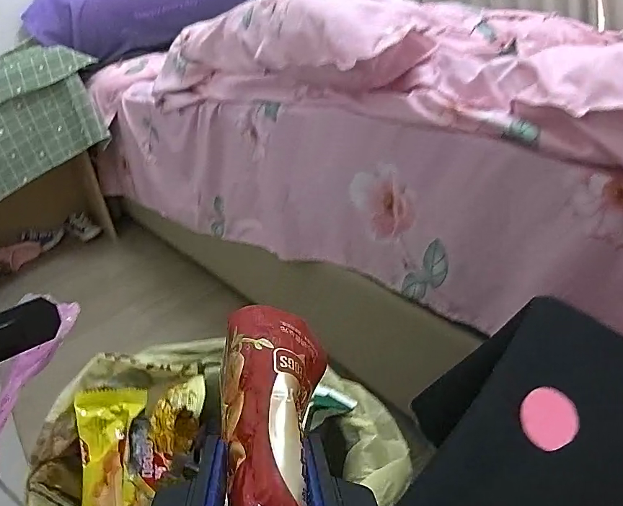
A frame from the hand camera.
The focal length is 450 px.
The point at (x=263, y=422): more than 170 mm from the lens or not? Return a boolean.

false

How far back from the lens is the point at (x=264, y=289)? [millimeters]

approx. 1015 mm

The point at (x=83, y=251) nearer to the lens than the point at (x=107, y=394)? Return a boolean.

false

